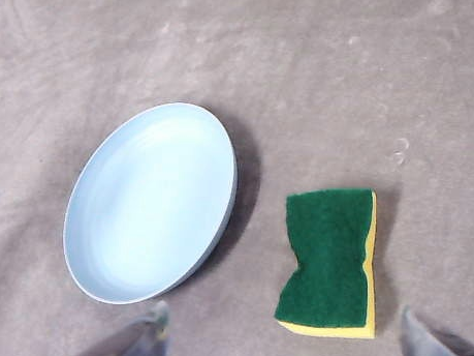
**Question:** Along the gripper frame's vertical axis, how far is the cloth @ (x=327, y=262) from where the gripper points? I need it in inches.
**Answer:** 2.5 inches down

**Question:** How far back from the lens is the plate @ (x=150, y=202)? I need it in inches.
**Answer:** 18.1 inches

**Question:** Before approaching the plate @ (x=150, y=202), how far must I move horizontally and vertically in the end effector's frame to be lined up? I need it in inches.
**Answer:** 5.2 inches to the left, then 2.7 inches down

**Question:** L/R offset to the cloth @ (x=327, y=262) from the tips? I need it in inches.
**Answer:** 1.1 inches to the right

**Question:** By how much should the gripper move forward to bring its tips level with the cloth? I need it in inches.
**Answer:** 6.8 inches

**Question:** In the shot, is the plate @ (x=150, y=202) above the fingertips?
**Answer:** yes

